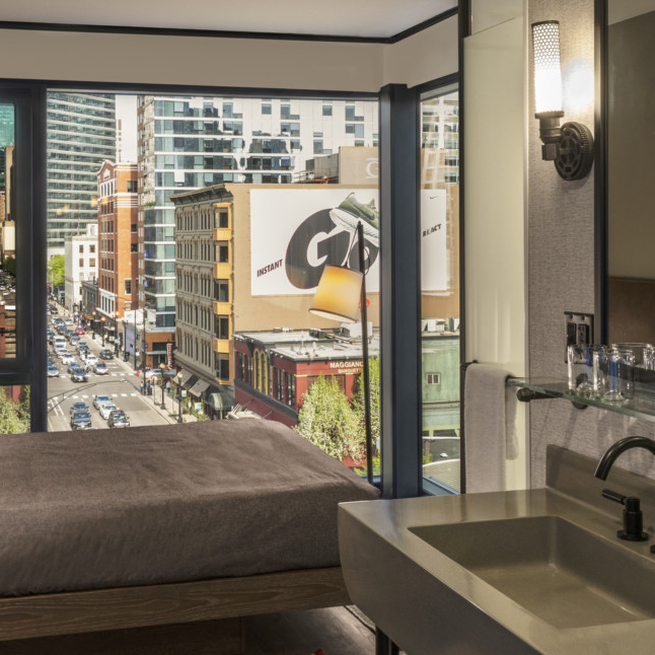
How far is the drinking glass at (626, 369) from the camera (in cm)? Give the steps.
Opposite edges: (625, 342), (625, 402)
Physical size ~ 12.3 cm
Size in the image = 402 - 342 = 60 px
Focal length ~ 980 px
Depth = focal length * physical size / size in the image = 980 * 12.3 / 60 = 200.9 cm
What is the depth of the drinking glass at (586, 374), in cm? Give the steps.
Opposite edges: (586, 344), (586, 398)
Physical size ~ 11.5 cm
Size in the image = 398 - 344 = 54 px
Depth = focal length * physical size / size in the image = 980 * 11.5 / 54 = 208.7 cm
